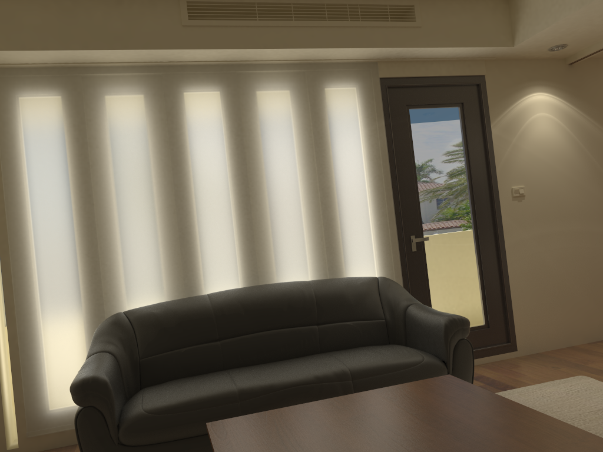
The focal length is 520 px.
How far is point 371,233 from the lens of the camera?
13.7 feet

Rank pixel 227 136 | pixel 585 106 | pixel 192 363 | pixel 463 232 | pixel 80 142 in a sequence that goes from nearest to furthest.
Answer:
pixel 192 363, pixel 80 142, pixel 227 136, pixel 463 232, pixel 585 106

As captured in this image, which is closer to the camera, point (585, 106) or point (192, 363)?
point (192, 363)

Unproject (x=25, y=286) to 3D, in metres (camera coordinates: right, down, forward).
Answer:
(-1.85, 0.40, 3.50)

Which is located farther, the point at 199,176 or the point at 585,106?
the point at 585,106

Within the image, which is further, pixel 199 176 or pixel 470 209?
pixel 470 209

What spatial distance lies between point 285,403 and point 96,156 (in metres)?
2.14

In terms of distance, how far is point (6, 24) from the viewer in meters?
3.29

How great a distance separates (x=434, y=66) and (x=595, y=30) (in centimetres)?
124

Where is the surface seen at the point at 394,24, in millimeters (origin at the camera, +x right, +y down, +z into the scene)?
(717, -1549, 4011)

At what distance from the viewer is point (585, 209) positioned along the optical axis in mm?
4781

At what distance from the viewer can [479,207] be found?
4510mm

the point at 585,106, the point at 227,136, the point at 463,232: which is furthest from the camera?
the point at 585,106

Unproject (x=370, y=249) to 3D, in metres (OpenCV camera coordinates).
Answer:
(0.55, 0.19, 4.18)

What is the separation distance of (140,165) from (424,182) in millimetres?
2301

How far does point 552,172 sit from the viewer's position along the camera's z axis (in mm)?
4704

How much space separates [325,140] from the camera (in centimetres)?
412

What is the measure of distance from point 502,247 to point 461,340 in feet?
5.26

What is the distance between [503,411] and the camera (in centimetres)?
201

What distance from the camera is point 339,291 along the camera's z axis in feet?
12.1

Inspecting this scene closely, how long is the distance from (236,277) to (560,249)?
292 cm

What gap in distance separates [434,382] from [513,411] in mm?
511

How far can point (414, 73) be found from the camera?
172 inches
